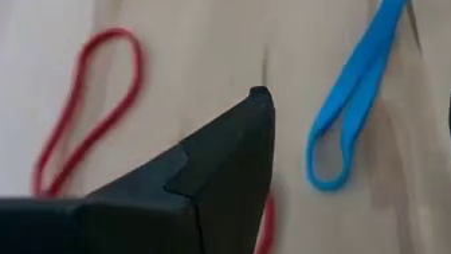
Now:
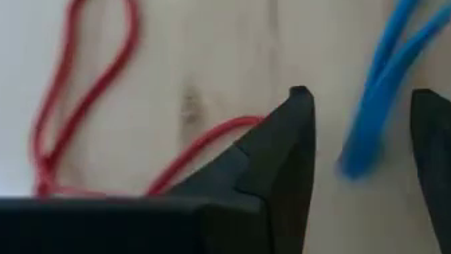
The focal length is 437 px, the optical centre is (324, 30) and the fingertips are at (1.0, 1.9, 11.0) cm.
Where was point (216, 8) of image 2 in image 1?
[215, 62]
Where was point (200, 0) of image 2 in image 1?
[201, 55]
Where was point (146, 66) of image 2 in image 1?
[148, 111]
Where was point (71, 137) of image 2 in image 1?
[68, 178]
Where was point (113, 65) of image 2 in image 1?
[117, 109]
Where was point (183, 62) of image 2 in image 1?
[181, 109]
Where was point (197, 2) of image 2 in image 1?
[199, 56]
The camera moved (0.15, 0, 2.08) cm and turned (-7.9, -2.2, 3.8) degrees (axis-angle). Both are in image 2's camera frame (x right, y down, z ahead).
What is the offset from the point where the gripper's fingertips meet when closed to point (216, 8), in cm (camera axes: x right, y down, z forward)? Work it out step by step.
In image 1: (215, 62)
Lens distortion: small
Without the rotation = (215, 62) rotated by (7.9, 2.2, -3.8) degrees = (233, 8)
Parallax in x = 233 − 216 = 17 px
Pixels from centre = 233 − 324 = -91 px
Depth = (focal length × move right − pixels from centre × move ahead) / parallax = (437 × 0.15 − (-91) × 2.08) / 17 = (65.55 − (-189.28)) / 17 = 254.83 / 17 = 15.0 cm
Right of the camera = (x − centre x) × depth / focal length = (216 − 324) × 15.0 / 437 = -3.7 cm
Down from the camera = (y − centre y) × depth / focal length = (8 − 30) × 15.0 / 437 = -0.8 cm
From the fingertips = (right, down, depth) − fingertips = (-3.7, -0.8, 15.0) − (1.0, 1.9, 11.0) = (-4.7, -2.7, 4.0) cm
Would closing now pinch that exact spot? no
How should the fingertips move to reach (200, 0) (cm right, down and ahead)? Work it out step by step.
In image 1: (201, 55)
Lens distortion: small
Without the rotation = (201, 55) rotated by (7.9, 2.2, -3.8) degrees = (219, 2)
Parallax in x = 219 − 200 = 19 px
Pixels from centre = 219 − 324 = -105 px
Depth = (focal length × move right − pixels from centre × move ahead) / parallax = (437 × 0.15 − (-105) × 2.08) / 19 = (65.55 − (-218.4)) / 19 = 283.95 / 19 = 14.9 cm
Right of the camera = (x − centre x) × depth / focal length = (200 − 324) × 14.9 / 437 = -4.2 cm
Down from the camera = (y − centre y) × depth / focal length = (0 − 30) × 14.9 / 437 = -1.0 cm
From the fingertips = (right, down, depth) − fingertips = (-4.2, -1.0, 14.9) − (1.0, 1.9, 11.0) = (-5.2, -2.9, 3.9) cm
Would closing now pinch that exact spot? no
